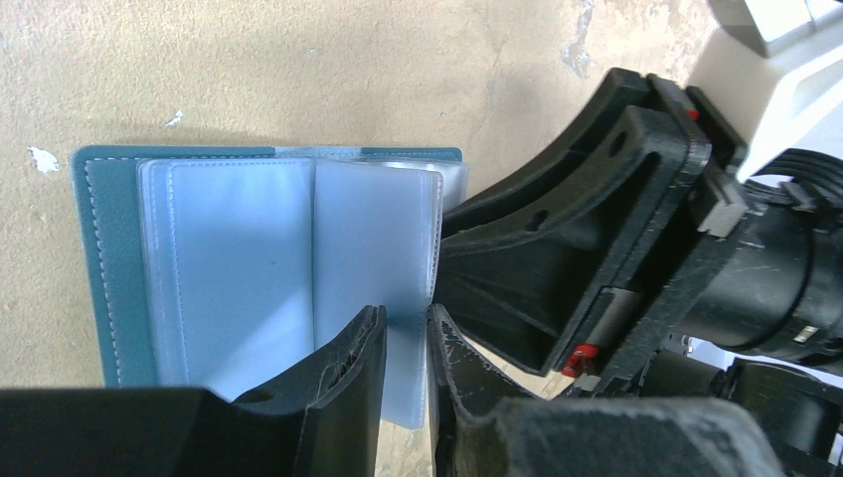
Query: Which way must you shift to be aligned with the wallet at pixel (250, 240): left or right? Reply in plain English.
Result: With the gripper as reference, the wallet sits to the left.
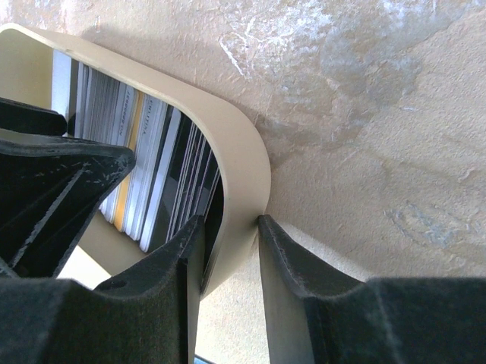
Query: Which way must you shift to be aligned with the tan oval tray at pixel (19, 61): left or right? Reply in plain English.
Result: With the gripper as reference, the tan oval tray sits to the left.
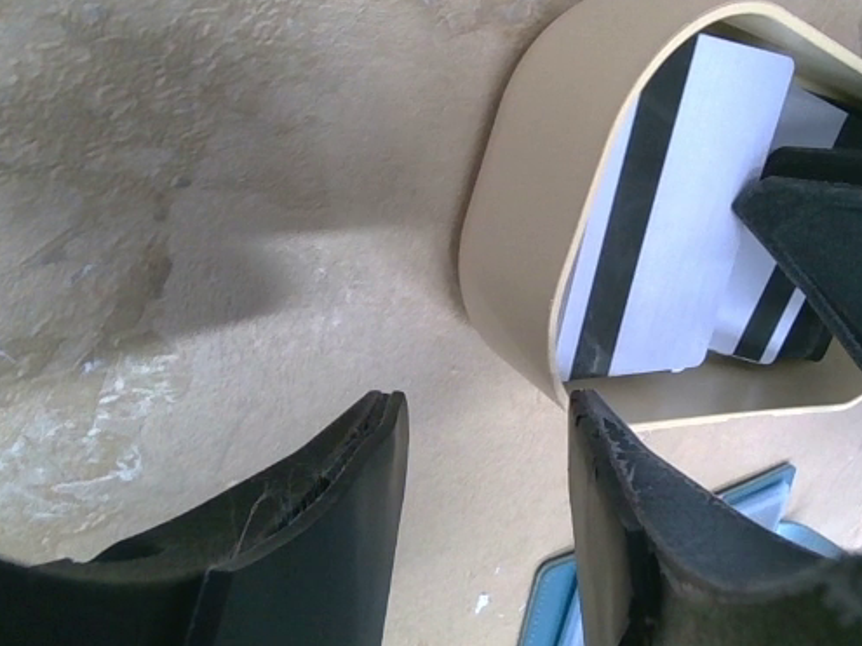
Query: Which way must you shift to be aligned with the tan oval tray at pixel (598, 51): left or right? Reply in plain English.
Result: With the gripper as reference, the tan oval tray sits to the right.
